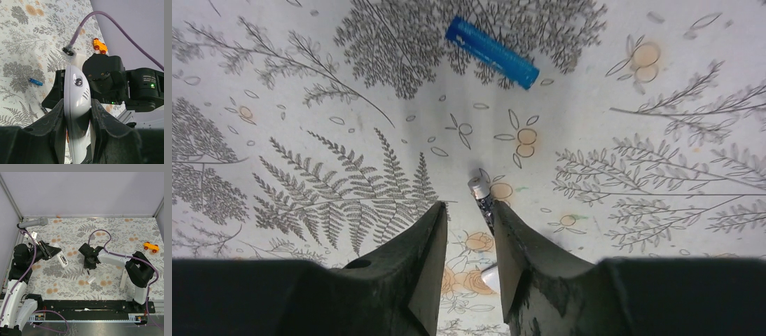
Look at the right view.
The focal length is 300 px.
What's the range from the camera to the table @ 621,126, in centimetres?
14.2 centimetres from the camera.
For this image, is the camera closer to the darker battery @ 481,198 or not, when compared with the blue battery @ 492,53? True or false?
false
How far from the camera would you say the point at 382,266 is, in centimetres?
About 7.3 centimetres.
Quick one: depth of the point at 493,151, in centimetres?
About 16.1 centimetres.
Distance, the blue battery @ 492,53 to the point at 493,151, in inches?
Around 2.0 inches.
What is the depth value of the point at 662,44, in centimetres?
12.2 centimetres from the camera.
